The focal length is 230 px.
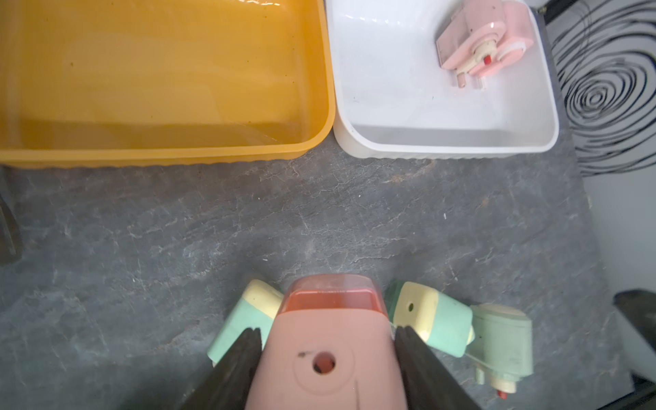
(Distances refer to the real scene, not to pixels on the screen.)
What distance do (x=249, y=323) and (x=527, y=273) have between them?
0.44 m

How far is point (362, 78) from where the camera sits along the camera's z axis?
0.35 metres

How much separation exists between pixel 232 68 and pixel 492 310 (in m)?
0.43

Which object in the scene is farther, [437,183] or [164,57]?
[437,183]

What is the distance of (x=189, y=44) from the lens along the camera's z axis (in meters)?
0.29

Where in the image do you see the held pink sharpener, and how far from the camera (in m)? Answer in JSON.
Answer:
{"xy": [327, 357], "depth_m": 0.080}

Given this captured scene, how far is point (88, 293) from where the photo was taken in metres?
0.23

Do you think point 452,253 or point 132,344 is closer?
point 132,344

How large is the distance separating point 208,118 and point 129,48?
11.6cm

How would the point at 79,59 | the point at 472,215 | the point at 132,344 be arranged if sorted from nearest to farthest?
the point at 132,344
the point at 79,59
the point at 472,215

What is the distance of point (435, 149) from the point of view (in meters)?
0.28

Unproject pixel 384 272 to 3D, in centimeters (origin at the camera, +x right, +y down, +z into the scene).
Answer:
(8.3, 8.5, 31.8)

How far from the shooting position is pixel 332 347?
0.08 m

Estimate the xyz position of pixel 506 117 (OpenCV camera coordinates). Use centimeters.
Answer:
(32.1, -15.0, 40.3)

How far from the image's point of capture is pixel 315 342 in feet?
0.27

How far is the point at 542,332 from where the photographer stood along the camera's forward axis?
37.0 centimetres

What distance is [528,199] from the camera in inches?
15.92

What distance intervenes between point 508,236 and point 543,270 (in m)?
0.09
